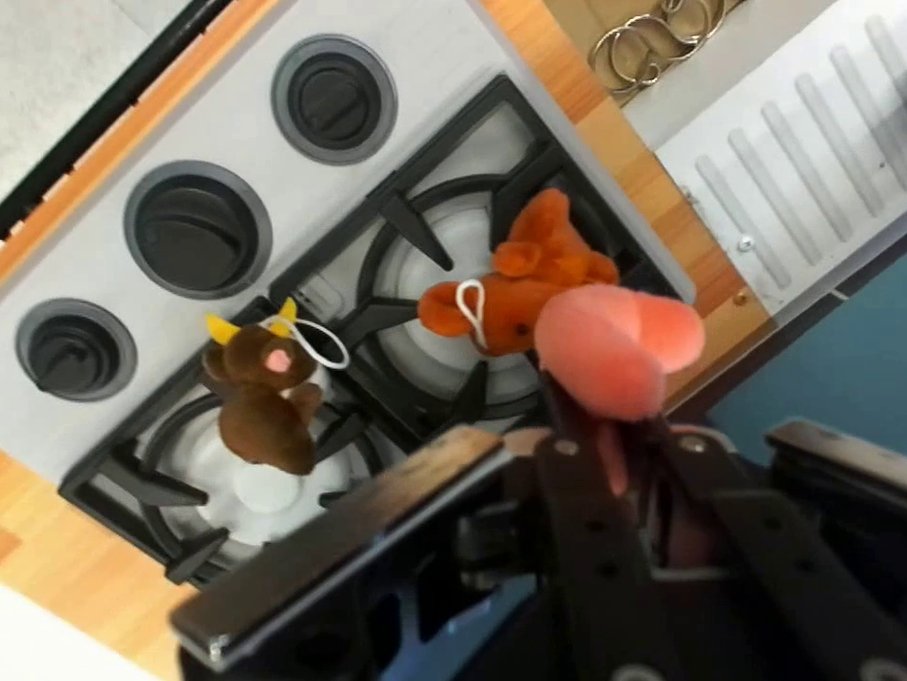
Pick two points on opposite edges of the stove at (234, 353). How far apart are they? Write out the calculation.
Physical size ≈ 28.5 cm
Endpoints: (61, 494), (550, 98)
Apparent size = √((550 − 61)² + (494 − 98)²) = 629 px
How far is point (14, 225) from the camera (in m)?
0.35
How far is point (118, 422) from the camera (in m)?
0.32
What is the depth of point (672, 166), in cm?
31.9
